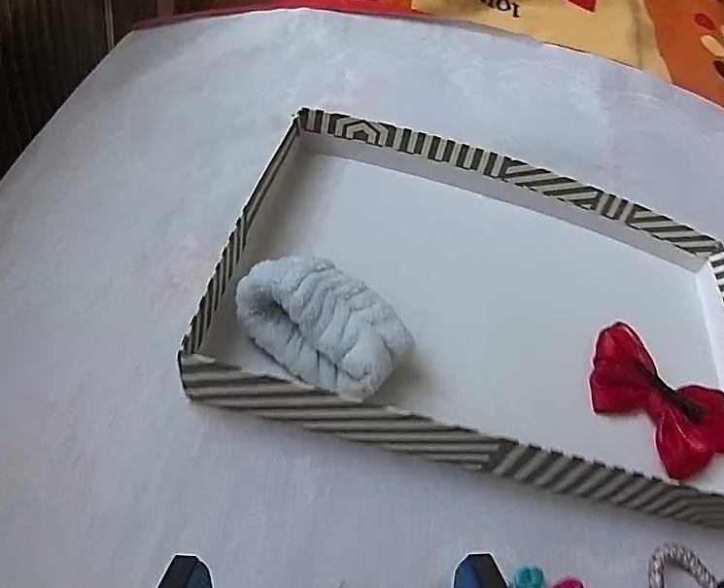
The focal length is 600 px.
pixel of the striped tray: (x=432, y=434)
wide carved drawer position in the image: Not in view
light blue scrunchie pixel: (x=326, y=332)
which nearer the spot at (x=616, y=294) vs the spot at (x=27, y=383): The spot at (x=27, y=383)
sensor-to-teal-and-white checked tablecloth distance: No teal-and-white checked tablecloth in view
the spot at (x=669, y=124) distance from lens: 48.6 cm
